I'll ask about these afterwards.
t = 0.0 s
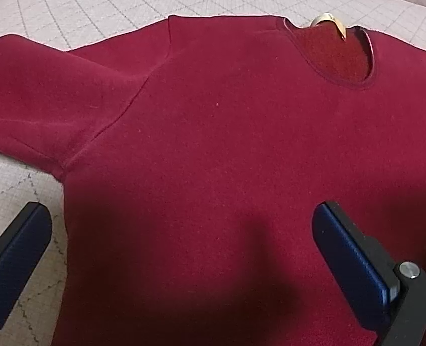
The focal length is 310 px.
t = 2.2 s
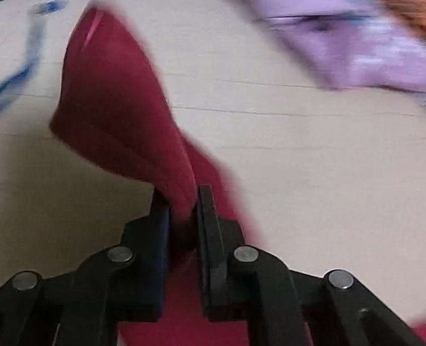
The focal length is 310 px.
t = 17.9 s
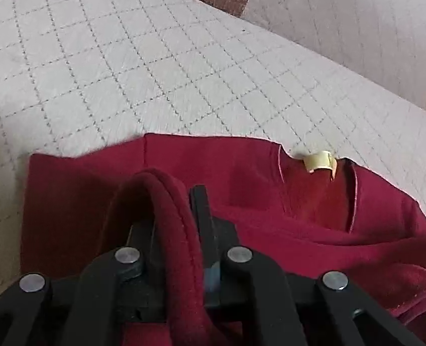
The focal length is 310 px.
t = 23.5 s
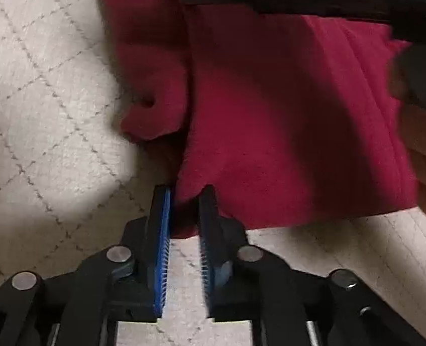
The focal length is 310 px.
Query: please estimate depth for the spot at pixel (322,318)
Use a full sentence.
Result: In this image, the depth of the spot at pixel (322,318) is roughly 7.2 centimetres.
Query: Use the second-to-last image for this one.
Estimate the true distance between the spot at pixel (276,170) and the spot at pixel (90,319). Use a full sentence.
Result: A string stretched from the spot at pixel (276,170) to the spot at pixel (90,319) would measure 19.4 centimetres.
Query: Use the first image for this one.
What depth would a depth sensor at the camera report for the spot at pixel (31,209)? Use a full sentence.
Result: The spot at pixel (31,209) is at a depth of 9.4 centimetres.
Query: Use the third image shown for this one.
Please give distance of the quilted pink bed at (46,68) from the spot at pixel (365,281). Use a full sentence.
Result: A straight line from the quilted pink bed at (46,68) to the spot at pixel (365,281) would be 29.6 centimetres long.
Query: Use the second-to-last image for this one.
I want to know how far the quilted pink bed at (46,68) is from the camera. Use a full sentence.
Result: Measured from the camera, the quilted pink bed at (46,68) is 21.0 centimetres away.
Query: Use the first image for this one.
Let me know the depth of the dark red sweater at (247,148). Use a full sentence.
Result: Relative to the camera, the dark red sweater at (247,148) sits at a depth of 17.7 centimetres.
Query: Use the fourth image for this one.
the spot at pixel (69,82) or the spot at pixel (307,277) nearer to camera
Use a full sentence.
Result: Looking at the spot at pixel (69,82) and the spot at pixel (307,277), the camera sits closer to the spot at pixel (307,277).
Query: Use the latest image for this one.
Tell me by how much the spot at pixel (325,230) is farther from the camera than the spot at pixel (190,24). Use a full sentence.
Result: From the camera, the spot at pixel (325,230) is more distant than the spot at pixel (190,24) by 4.0 centimetres.
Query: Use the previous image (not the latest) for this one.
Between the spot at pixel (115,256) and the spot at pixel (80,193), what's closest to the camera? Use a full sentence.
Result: Of the spot at pixel (115,256) and the spot at pixel (80,193), the one in front from the camera's view is the spot at pixel (115,256).
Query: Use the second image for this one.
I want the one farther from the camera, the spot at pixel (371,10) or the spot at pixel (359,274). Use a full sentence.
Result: Seen from the camera, of the spot at pixel (371,10) and the spot at pixel (359,274) the further one is the spot at pixel (371,10).
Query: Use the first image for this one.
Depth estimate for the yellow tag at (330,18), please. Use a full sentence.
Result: The yellow tag at (330,18) has a depth from the camera of 25.4 centimetres.
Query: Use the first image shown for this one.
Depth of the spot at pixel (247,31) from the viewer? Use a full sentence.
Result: The distance between the lens and the spot at pixel (247,31) is 24.1 centimetres.
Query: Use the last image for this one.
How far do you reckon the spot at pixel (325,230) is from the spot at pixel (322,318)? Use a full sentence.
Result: The actual distance between the spot at pixel (325,230) and the spot at pixel (322,318) is close to 11.6 centimetres.
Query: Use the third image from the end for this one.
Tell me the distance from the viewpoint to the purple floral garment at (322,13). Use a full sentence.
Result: The depth of the purple floral garment at (322,13) is 28.4 centimetres.
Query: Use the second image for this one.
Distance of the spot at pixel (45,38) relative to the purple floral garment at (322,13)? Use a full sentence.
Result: Measured in 3D, the distance from the purple floral garment at (322,13) to the spot at pixel (45,38) is 27.2 centimetres.
